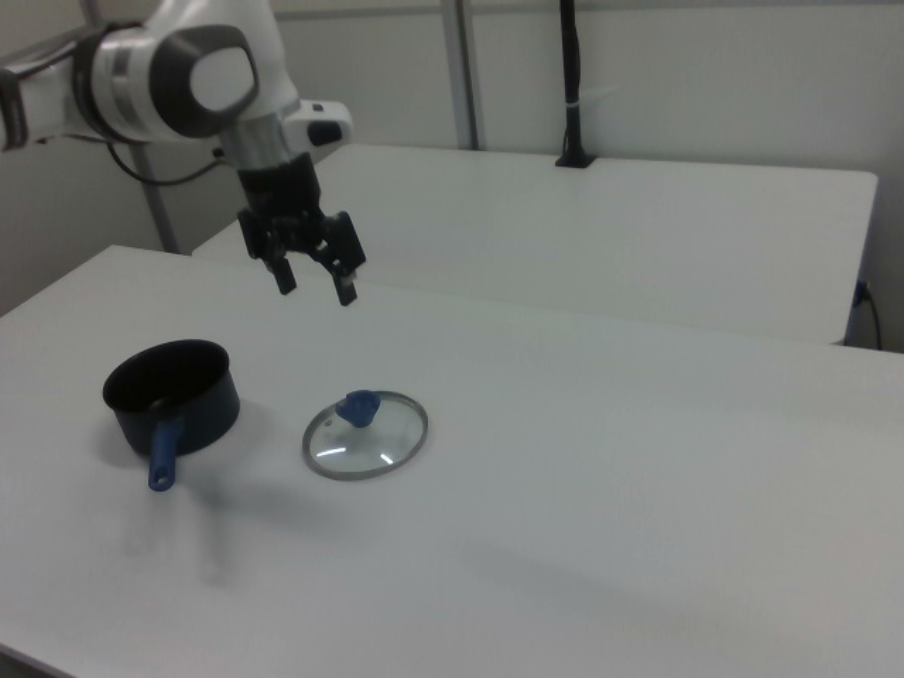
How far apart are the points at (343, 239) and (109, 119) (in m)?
0.24
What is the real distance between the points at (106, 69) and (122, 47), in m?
0.02
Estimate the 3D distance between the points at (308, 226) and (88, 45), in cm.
25.7
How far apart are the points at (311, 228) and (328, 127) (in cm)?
10.5
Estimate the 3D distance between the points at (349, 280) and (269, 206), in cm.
11.5
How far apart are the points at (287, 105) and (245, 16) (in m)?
0.09
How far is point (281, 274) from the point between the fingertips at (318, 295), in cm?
5.0
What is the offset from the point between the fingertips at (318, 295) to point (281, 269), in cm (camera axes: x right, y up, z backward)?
-4.2, 3.0, -0.8
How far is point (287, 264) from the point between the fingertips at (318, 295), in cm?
5.3
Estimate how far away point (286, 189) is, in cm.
84.9
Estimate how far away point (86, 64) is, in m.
0.74
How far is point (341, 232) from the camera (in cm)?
86.7
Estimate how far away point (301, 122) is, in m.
0.82
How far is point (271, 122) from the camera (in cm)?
80.9
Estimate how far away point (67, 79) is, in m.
0.74
